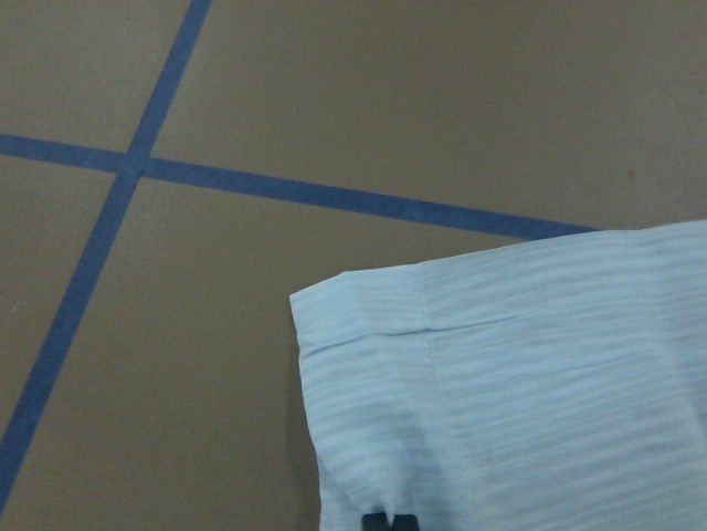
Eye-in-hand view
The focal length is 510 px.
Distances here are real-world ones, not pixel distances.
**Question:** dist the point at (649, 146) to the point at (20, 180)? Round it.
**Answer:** Close to 26 centimetres.

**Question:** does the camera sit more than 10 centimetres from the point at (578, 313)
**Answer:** Yes

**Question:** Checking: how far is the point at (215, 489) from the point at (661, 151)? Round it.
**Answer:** Looks like 21 centimetres.

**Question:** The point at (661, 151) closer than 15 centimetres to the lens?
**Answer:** No

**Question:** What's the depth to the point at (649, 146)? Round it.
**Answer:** Roughly 21 centimetres.

